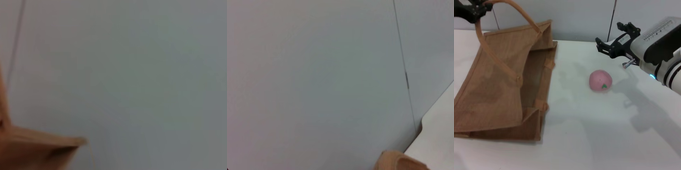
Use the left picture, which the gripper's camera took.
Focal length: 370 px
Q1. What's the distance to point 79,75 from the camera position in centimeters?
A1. ~44.9 cm

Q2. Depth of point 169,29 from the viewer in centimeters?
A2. ~36.8 cm

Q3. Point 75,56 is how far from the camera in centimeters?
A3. ~45.1 cm

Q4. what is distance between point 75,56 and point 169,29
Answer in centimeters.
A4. ~13.4 cm

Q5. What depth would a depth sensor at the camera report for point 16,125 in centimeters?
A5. ~54.0 cm

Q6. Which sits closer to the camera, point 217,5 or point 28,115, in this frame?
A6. point 217,5

